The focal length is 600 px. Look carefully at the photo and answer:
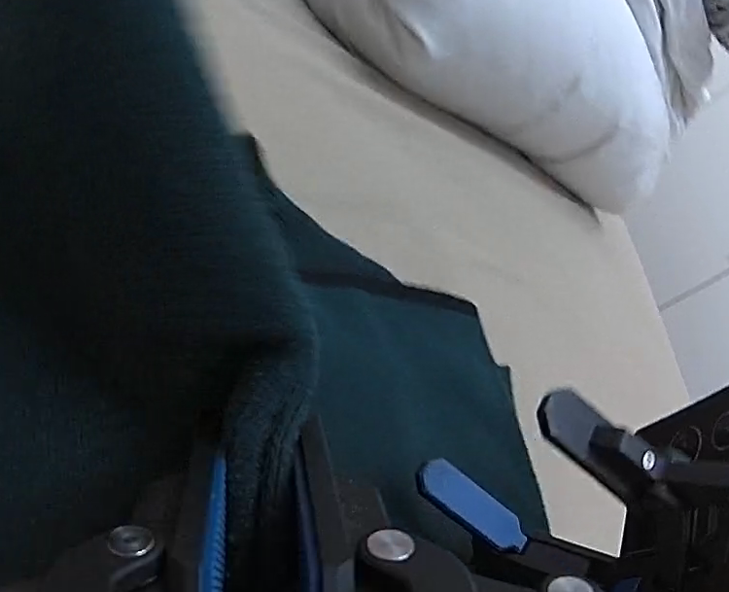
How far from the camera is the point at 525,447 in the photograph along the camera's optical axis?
387 mm

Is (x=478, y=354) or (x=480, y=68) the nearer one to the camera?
(x=478, y=354)

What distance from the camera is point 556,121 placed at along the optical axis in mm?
596

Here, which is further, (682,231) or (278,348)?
(682,231)

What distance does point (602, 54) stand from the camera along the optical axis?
534mm

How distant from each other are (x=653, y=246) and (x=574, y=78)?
1362 millimetres

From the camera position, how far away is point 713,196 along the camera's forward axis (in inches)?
62.71

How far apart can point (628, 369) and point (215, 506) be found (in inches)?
29.75

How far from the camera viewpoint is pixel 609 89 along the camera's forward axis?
1.884 ft

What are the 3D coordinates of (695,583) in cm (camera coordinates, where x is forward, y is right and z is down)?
(19.0, 13.7, 11.3)

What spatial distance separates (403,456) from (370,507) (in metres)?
0.207

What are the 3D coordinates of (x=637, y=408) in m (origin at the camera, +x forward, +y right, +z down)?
(0.703, 0.356, 0.145)

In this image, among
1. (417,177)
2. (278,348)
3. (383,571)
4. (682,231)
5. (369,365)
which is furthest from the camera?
(682,231)

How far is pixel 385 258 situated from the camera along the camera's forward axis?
1.261 feet

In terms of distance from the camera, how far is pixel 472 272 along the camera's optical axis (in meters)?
0.477

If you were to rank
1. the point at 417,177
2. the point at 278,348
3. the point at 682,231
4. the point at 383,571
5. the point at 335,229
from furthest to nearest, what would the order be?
1. the point at 682,231
2. the point at 417,177
3. the point at 335,229
4. the point at 278,348
5. the point at 383,571

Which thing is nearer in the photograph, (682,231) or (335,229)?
(335,229)

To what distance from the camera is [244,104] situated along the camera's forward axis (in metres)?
0.343

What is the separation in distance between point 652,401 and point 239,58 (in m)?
0.724

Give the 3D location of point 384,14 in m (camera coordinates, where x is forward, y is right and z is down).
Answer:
(0.466, 0.024, -0.237)

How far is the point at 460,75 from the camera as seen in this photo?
50.9 centimetres

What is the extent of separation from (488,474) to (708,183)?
5.483 ft

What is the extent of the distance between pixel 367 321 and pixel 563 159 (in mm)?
490
